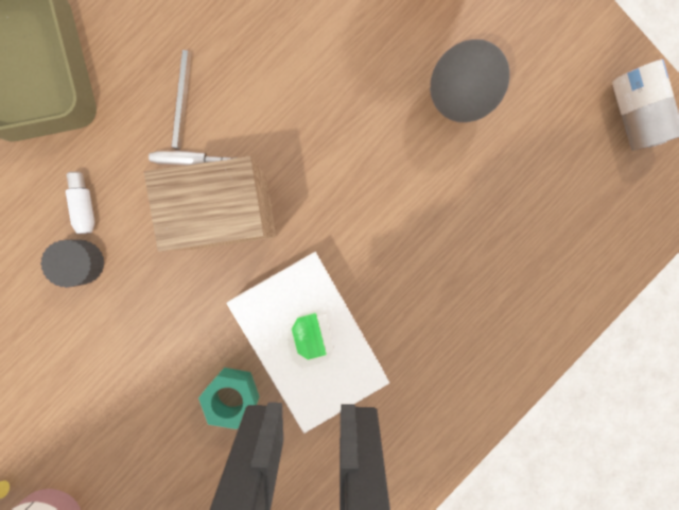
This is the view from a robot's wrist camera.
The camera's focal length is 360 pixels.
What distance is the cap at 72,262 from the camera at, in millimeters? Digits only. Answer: 269
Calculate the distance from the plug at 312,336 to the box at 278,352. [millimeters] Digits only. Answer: 30
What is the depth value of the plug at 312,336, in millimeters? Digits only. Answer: 258
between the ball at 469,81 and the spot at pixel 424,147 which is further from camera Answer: spot at pixel 424,147
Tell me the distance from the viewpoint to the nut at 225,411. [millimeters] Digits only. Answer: 287
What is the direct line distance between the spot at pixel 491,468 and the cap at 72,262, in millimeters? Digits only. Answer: 1440
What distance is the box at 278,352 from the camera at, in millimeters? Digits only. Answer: 266
